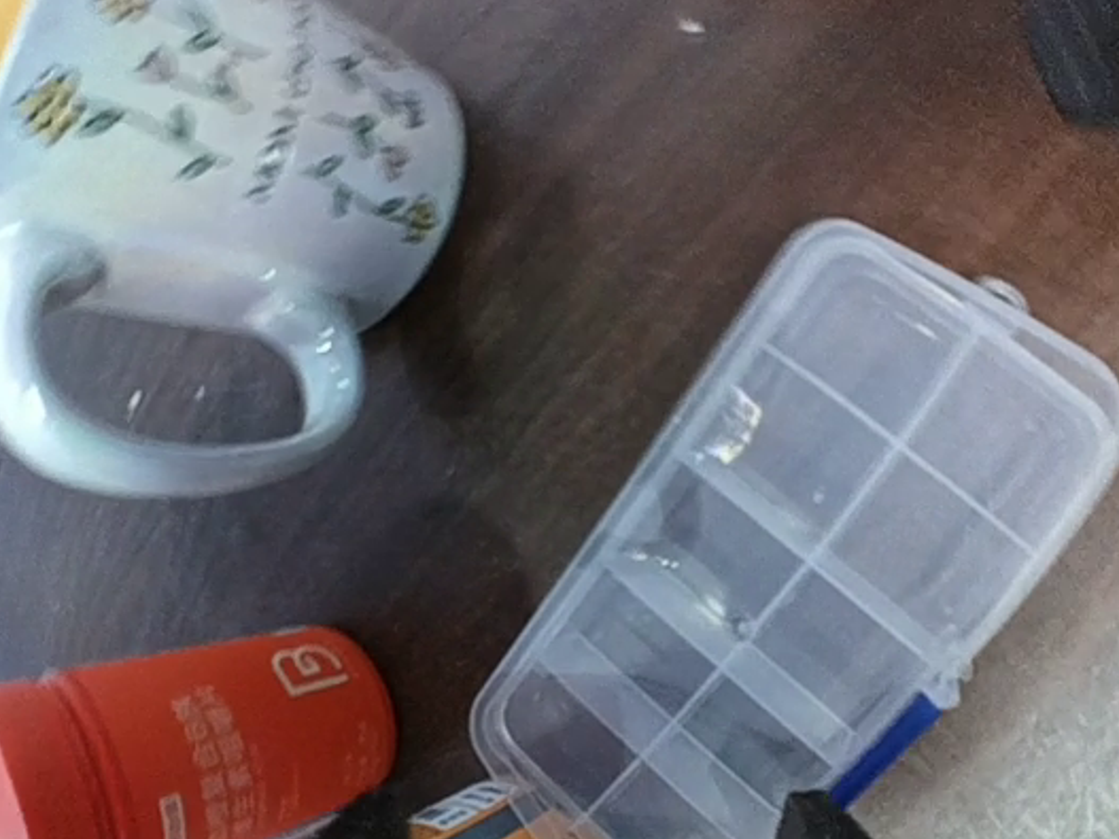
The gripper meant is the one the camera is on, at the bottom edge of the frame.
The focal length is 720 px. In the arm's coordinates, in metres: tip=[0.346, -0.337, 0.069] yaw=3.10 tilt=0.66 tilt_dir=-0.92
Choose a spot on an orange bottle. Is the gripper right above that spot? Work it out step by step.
Orange bottle: at (109, 778)
Spot straight below the gripper: (715, 725)
Offset right in the image ≈ -0.091 m
Offset up in the image ≈ -0.008 m
Image right, in the arm's axes = (cos(yaw), sin(yaw)) = (cos(3.10), sin(3.10)) = (-0.999, 0.042)
Image up, in the arm's axes = (-sin(yaw), cos(yaw)) = (-0.042, -0.999)
Move = offset right * image right + offset up * image up = -0.091 * (-0.999, 0.042) + (-0.008) * (-0.042, -0.999) = (0.091, 0.004) m
Goal = tip + move = (0.346, -0.337) + (0.091, 0.004) = (0.437, -0.333) m
Length of the move = sqrt(0.091^2 + 0.004^2) = 0.091 m
Lined up (within 0.02 m)? 0.091 >= 0.02, so no
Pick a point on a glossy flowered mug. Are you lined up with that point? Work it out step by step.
Glossy flowered mug: at (175, 141)
Spot straight below the gripper: (715, 725)
Offset right in the image ≈ -0.066 m
Offset up in the image ≈ 0.109 m
Image right, in the arm's axes = (cos(yaw), sin(yaw)) = (cos(3.10), sin(3.10)) = (-0.999, 0.042)
Image up, in the arm's axes = (-sin(yaw), cos(yaw)) = (-0.042, -0.999)
Move = offset right * image right + offset up * image up = -0.066 * (-0.999, 0.042) + 0.109 * (-0.042, -0.999) = (0.061, -0.112) m
Goal = tip + move = (0.346, -0.337) + (0.061, -0.112) = (0.407, -0.449) m
Length of the move = sqrt(0.061^2 + (-0.112)^2) = 0.128 m
Lined up (within 0.02 m)? 0.128 >= 0.02, so no
